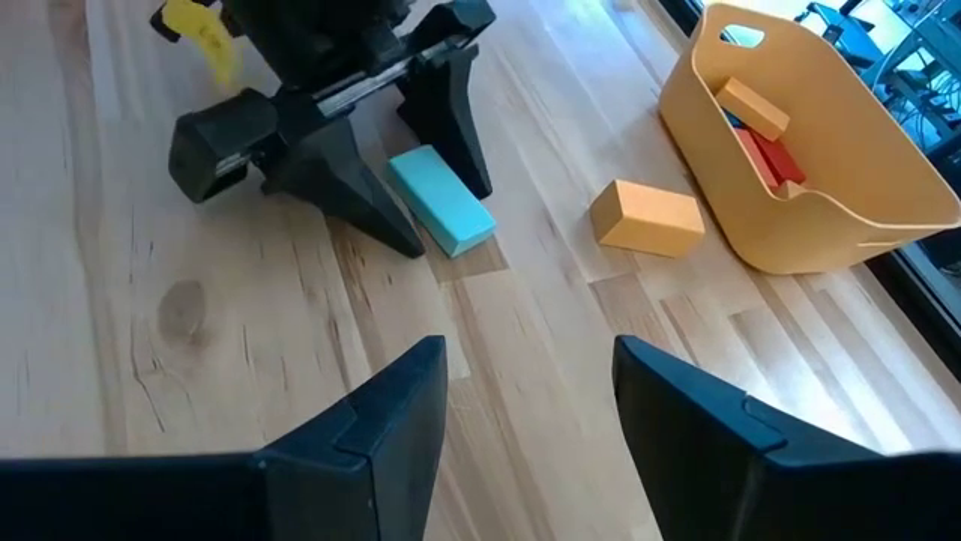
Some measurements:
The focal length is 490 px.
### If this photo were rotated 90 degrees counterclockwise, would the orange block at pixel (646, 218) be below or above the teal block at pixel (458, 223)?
above

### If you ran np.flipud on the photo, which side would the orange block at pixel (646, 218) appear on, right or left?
right

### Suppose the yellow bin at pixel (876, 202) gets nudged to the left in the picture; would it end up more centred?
yes

